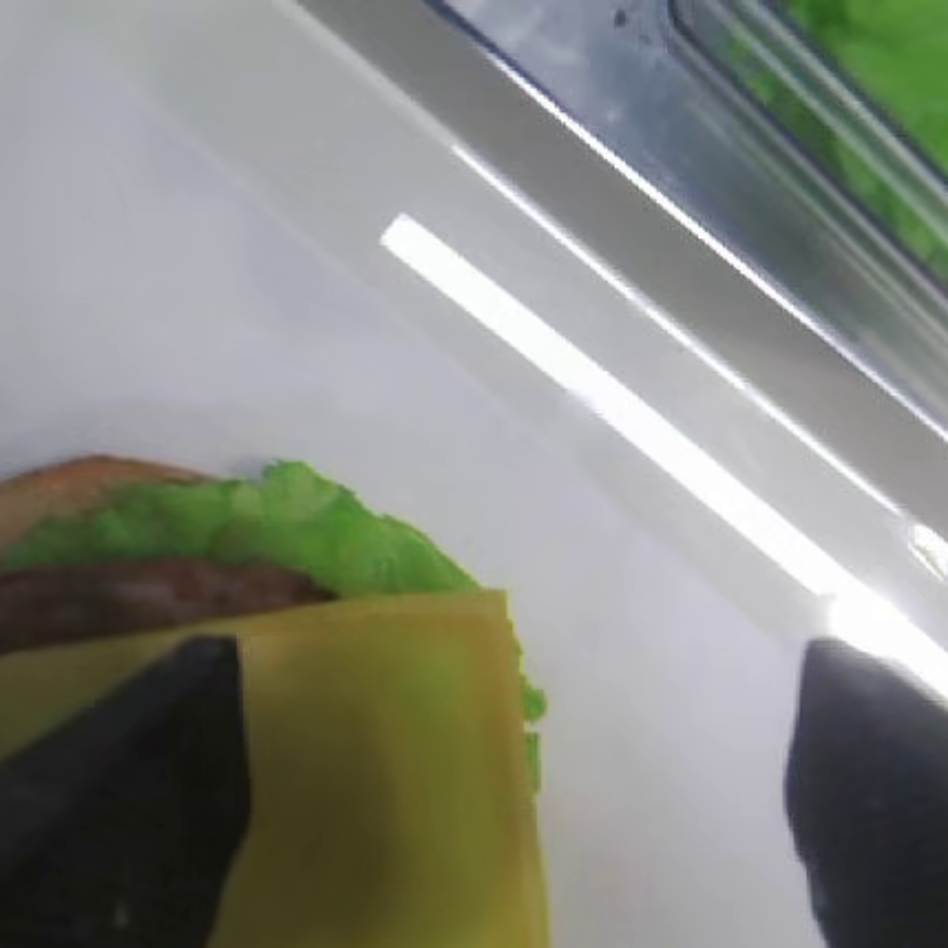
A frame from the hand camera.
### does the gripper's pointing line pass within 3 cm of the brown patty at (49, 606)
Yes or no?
no

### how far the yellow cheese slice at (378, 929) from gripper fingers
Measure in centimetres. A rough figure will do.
7

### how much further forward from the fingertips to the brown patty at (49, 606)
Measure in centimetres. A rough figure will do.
5

